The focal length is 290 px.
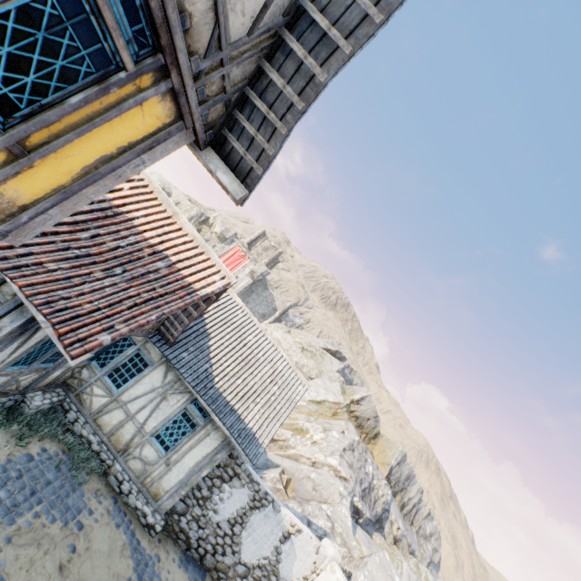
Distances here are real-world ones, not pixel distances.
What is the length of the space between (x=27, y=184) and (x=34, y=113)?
3.03 ft

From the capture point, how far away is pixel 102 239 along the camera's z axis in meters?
6.21

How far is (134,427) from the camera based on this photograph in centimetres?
905

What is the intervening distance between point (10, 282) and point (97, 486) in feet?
21.3

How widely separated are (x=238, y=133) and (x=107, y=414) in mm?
9082

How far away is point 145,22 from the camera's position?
289 centimetres

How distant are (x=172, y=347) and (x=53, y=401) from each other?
3.41 metres

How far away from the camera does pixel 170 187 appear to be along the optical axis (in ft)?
169

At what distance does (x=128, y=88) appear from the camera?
330cm

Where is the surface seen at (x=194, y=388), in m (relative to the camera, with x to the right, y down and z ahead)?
(-3.01, 3.06, 9.12)

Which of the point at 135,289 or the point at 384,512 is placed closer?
the point at 135,289

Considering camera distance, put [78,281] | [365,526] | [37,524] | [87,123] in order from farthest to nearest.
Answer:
[365,526], [37,524], [78,281], [87,123]

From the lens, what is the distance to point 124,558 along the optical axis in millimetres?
7203

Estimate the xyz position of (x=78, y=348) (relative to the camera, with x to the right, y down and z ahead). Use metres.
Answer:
(-3.45, 0.94, 4.73)

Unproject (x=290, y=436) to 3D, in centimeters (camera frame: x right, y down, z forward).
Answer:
(-3, 1103, 2198)

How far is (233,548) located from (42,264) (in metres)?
10.5

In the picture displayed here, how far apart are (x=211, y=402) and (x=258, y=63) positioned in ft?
28.4

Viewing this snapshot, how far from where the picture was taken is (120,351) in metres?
9.39

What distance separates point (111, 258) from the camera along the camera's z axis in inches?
241

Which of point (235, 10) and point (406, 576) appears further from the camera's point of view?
point (406, 576)

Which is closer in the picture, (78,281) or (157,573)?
(78,281)

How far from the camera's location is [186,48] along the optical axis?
132 inches

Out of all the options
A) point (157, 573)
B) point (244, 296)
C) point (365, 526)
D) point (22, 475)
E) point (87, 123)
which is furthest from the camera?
point (244, 296)
